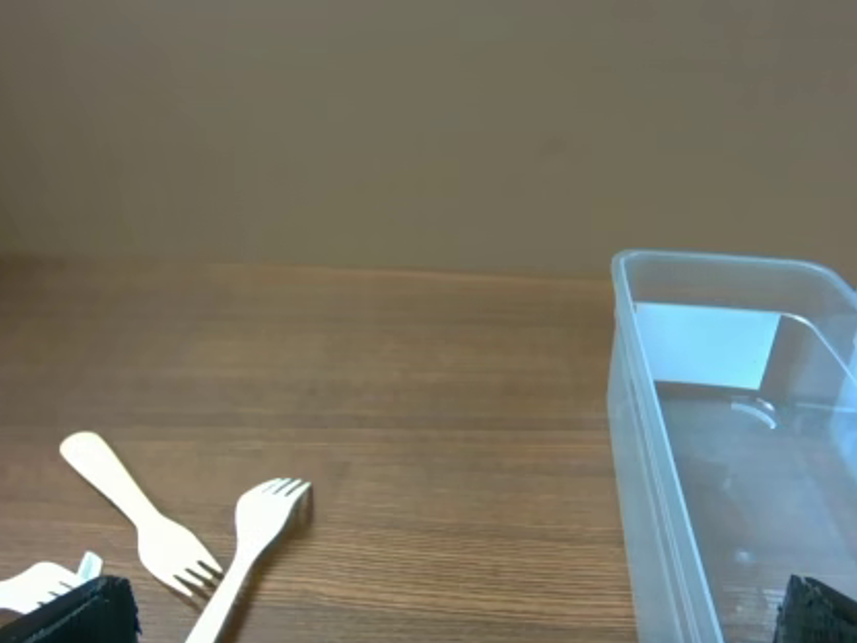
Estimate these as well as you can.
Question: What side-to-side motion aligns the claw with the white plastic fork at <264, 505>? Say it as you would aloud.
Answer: ten centimetres to the left

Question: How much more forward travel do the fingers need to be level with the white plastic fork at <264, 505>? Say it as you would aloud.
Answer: twenty centimetres

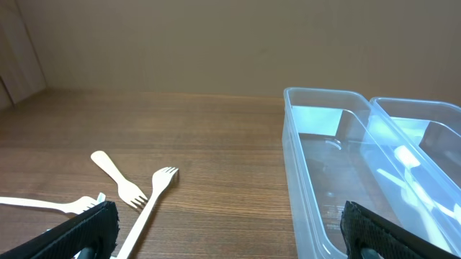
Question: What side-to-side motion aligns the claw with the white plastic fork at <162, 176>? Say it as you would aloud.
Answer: ten centimetres to the left

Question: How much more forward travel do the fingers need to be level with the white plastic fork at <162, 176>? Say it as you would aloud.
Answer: twenty centimetres

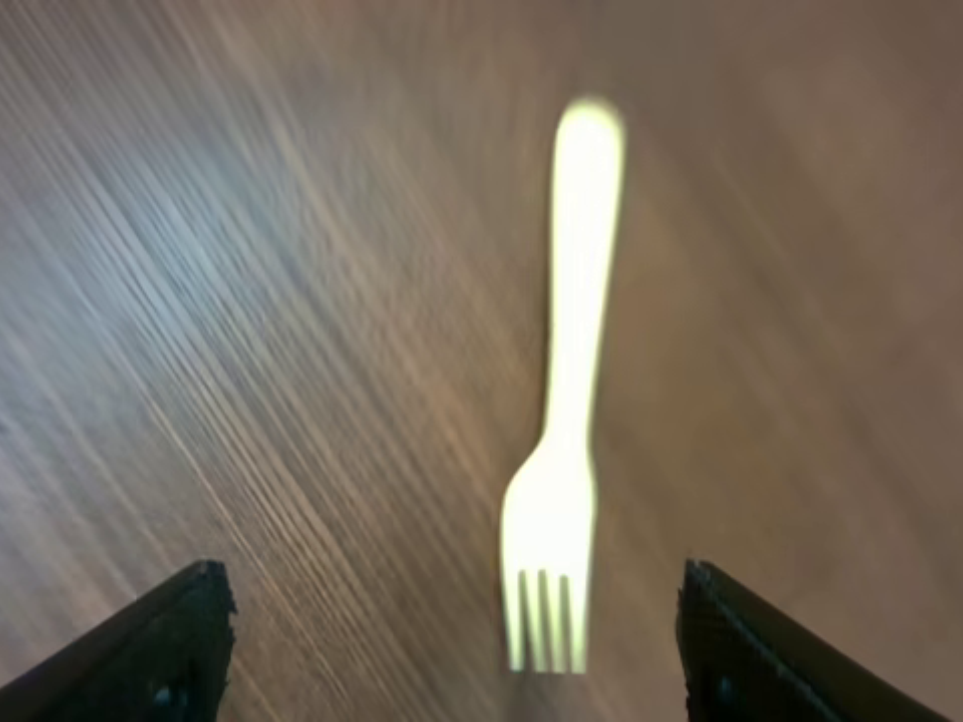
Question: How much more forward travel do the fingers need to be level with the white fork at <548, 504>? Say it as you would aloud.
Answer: seven centimetres

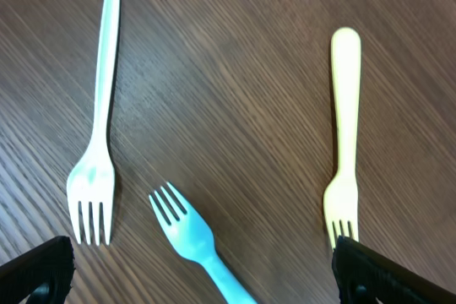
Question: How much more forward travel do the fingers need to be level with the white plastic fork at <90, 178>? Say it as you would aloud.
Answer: eight centimetres

